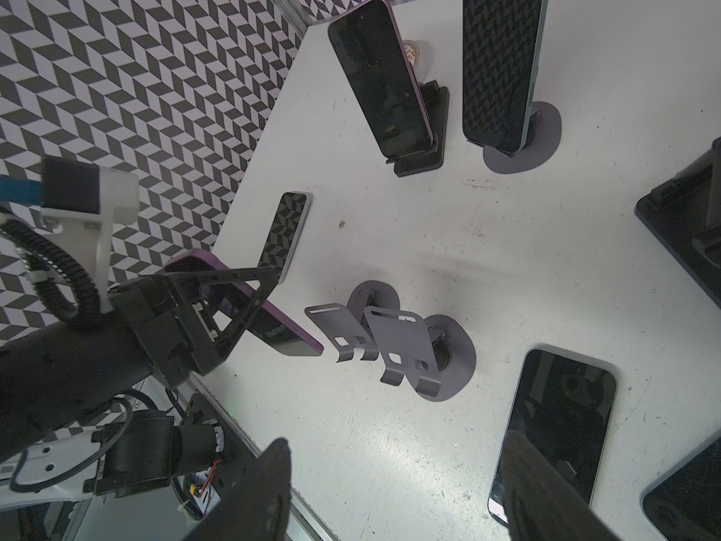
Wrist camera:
Question: What is the distance between the point at (520,389) and the point at (688,25), measured point to point in inches? Reply in plain English.
Answer: Roughly 14.4 in in a straight line.

Question: Which one is closer up, the point at (298,220) or the point at (82,490)? Reply in plain English.
Answer: It looks like the point at (82,490) is nearer.

Question: The point at (679,223) closer than the point at (524,167)?
Answer: Yep.

Question: For this image, is the point at (688,25) less than 4.6 in away from the camera?
Answer: Nope.

Question: Find the real distance, not the image one, between the point at (298,220) and the point at (511,145). In inches, please. Reply in plain English.
Answer: About 13.1 in.

